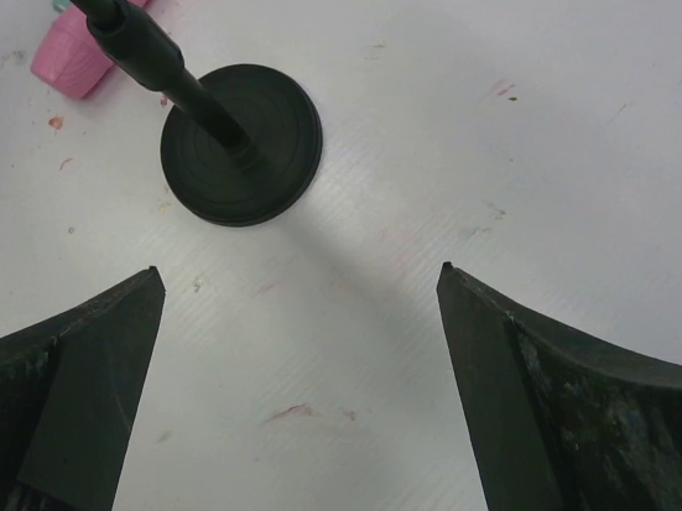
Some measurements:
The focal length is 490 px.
> How much distance separates the camera from the pink microphone?
(A) 12.9 inches
(B) 3.2 inches
(C) 25.9 inches
(D) 6.4 inches
A
> Determine the left-right offset of the pink microphone from the fingertips.
(A) left by 6.4 inches
(B) right by 6.4 inches
A
